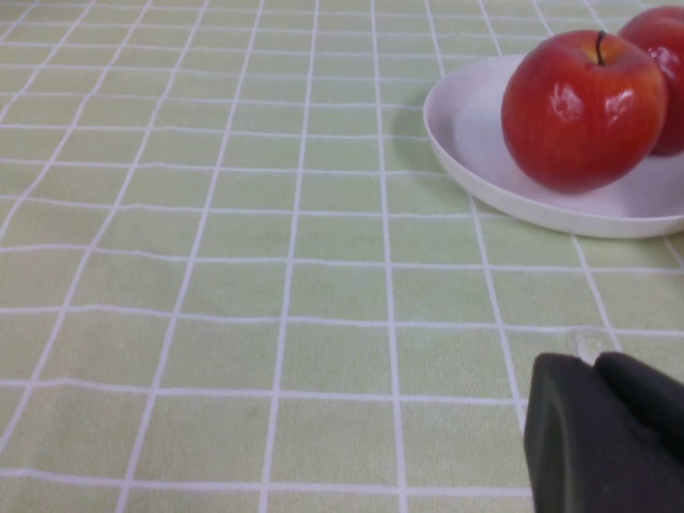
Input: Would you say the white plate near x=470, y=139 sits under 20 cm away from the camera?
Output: no
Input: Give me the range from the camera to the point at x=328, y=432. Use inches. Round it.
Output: Close to 10 in.
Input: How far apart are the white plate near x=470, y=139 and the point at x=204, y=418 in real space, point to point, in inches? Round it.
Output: About 10 in, straight-line.
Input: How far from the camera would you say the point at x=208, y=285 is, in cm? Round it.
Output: It's 31 cm away.
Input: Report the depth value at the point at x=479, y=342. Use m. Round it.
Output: It's about 0.28 m away.
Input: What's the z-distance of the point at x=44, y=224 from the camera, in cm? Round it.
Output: Depth: 34 cm.
